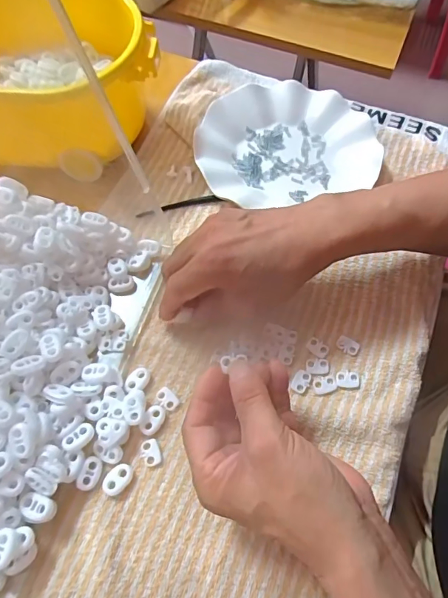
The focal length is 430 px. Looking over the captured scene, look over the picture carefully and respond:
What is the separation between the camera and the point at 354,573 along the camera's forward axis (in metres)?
0.203

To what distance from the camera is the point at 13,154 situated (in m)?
0.416

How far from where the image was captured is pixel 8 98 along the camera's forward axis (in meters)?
0.352

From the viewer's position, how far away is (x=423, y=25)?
1.379 meters

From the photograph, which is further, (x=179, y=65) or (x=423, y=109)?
(x=423, y=109)

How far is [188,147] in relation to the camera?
45.3 centimetres

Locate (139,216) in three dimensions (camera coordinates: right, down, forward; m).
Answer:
(-0.078, -0.077, 0.414)

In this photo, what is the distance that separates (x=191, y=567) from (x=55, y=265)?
0.792 feet

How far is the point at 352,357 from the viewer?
34.2cm

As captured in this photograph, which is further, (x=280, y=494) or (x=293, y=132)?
(x=293, y=132)

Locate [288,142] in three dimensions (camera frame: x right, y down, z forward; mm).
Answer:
(72, -166, 455)

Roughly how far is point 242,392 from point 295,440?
4.4 cm

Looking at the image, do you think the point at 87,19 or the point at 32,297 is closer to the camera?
the point at 32,297

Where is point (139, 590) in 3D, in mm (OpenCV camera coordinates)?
(-53, 188, 275)

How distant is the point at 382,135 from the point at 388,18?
239 millimetres

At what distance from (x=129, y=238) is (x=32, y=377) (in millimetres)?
138

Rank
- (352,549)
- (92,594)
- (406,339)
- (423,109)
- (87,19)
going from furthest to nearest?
(423,109)
(87,19)
(406,339)
(92,594)
(352,549)

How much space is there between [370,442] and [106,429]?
195mm

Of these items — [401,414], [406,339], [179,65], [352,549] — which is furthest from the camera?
[179,65]

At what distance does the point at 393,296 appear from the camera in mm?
376

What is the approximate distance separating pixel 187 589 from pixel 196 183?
13.45 inches

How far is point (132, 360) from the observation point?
348 millimetres

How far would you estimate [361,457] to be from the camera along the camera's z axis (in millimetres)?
308
